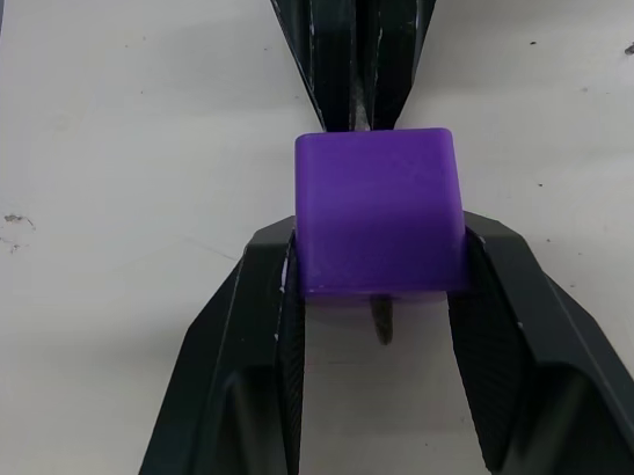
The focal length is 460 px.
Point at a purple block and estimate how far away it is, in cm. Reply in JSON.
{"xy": [380, 212], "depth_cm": 7.6}
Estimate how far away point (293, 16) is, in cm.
8.1
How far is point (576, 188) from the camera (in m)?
0.102
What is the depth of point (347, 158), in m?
0.079
